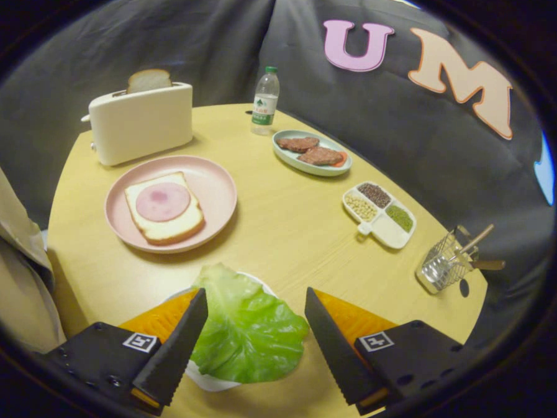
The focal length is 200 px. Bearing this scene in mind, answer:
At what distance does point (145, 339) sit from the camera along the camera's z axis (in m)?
0.056

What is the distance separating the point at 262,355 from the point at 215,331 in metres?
0.053

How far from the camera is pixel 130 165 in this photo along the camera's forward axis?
1.095 ft

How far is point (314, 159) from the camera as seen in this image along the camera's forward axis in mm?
443

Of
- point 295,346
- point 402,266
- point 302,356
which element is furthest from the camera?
point 402,266

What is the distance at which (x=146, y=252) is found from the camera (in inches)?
8.83

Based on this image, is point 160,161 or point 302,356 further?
point 160,161

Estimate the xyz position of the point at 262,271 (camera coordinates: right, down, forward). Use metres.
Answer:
(-0.020, 0.094, 0.253)

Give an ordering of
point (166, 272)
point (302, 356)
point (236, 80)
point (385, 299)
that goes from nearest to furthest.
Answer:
point (302, 356) < point (166, 272) < point (385, 299) < point (236, 80)

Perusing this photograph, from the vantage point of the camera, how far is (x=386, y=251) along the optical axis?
0.320 metres

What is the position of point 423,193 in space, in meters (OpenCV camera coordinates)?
(0.433, -0.055, 0.492)

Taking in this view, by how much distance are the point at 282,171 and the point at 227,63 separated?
0.777 metres

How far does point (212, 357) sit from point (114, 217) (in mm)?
249

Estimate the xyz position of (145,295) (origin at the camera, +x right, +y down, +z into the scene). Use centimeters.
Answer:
(-15.7, 11.9, 18.4)

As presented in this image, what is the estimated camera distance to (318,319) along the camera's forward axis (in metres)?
0.110

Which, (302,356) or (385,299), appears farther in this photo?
(385,299)

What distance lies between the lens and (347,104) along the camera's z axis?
1.912 ft

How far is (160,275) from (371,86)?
742 mm

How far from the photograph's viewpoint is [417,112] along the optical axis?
0.399 meters

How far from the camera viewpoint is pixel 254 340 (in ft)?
0.497

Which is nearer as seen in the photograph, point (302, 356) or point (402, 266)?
point (302, 356)

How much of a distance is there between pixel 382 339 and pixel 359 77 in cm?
72.6

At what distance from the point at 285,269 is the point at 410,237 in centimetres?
25.9
